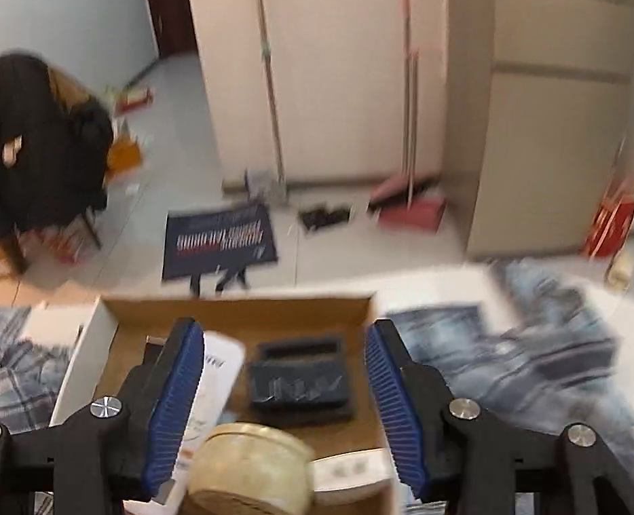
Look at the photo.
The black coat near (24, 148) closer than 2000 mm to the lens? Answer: Yes.
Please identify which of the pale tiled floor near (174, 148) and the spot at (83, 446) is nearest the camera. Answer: spot at (83, 446)
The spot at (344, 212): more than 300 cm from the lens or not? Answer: No.
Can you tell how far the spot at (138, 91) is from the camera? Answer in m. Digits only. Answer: 2.933
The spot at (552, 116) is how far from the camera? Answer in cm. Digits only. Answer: 104.5
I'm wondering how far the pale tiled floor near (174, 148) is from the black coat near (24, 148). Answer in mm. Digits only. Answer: 1182
